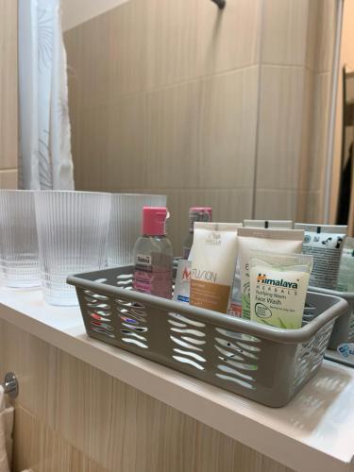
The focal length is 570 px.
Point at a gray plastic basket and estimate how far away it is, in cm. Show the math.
Position in the image: (208, 336)
Endpoints: (81, 306), (319, 364)
Apparent span = sqrt((319 - 81)^2 + (364 - 306)^2) = 245 px
Real span: about 20.4 cm
Distance = focal length * real span / apparent span = 570 * 20.4 / 245 = 47.5 cm
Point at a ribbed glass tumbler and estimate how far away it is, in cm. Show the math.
Position in the image: (70, 239)
Endpoints: (58, 304), (79, 192)
Apparent span = sqrt((79 - 58)^2 + (304 - 192)^2) = 114 px
Real span: about 12.9 cm
Distance = focal length * real span / apparent span = 570 * 12.9 / 114 = 64.5 cm
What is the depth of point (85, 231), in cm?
64.8
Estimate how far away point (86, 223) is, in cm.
64.7
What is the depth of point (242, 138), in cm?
76.2
